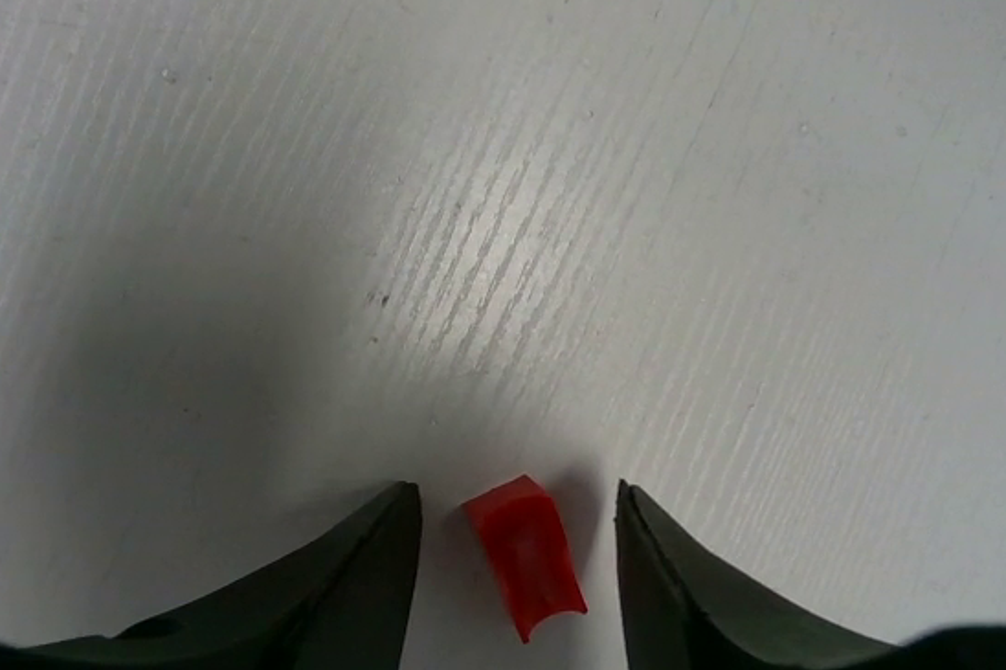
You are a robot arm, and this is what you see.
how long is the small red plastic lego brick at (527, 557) 0.031 m.
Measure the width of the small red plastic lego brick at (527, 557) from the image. 0.017 m.
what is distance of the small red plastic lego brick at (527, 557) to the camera 0.151 m.
